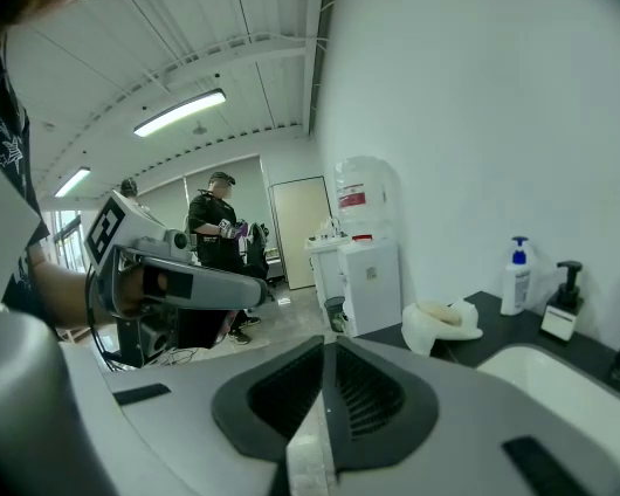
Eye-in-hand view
Is distance camera to the surface at x=304, y=209 smaller than 5 ft? Format: JSON
Answer: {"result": false}
The surface at x=261, y=128 or the dish located at x=436, y=330, farther from camera? Format: JSON
Answer: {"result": "surface at x=261, y=128"}
Check the photo: how much farther is the surface at x=298, y=163 than the surface at x=400, y=165? Use feet. Format: JSON
Answer: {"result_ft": 7.5}
I want to know how far the dish located at x=436, y=330 is from the surface at x=243, y=107. Use feet. Format: JSON
Answer: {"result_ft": 10.1}
From where this photo was taken, how far away is the surface at x=373, y=283? Use feet. Format: JSON
Answer: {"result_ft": 2.8}
i need the depth for the surface at x=481, y=290
Use feet. Format: JSON
Answer: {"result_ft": 1.2}
What distance separates the surface at x=243, y=107 from the camera? Use feet. Format: JSON
Answer: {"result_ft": 6.9}
